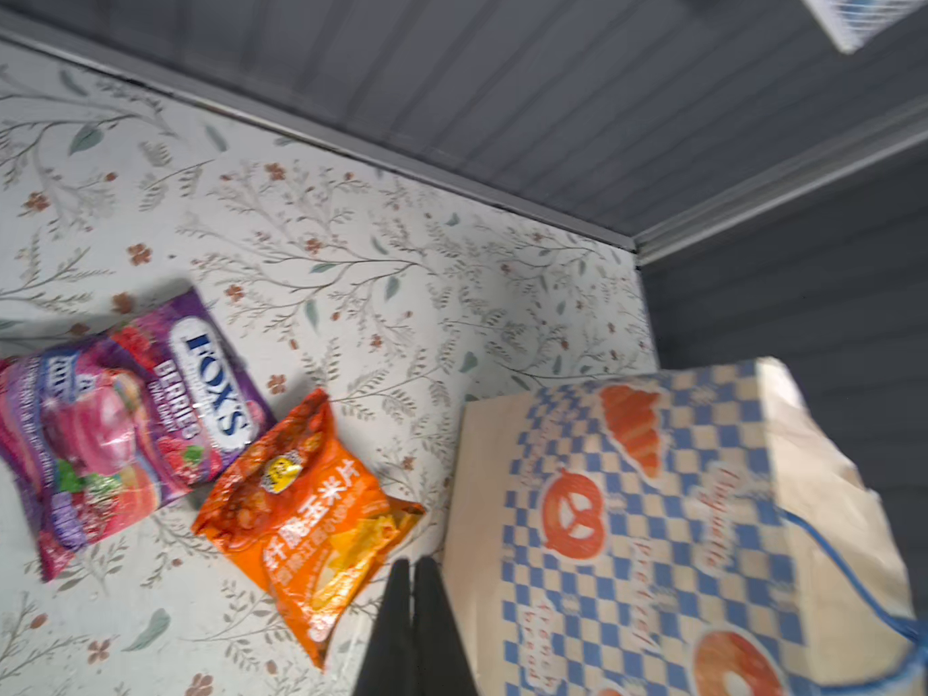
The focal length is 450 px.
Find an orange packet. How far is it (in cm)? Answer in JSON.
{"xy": [297, 515], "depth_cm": 33.1}
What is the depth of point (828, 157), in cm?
61.5
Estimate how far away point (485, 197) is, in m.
0.606
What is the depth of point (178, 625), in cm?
30.6
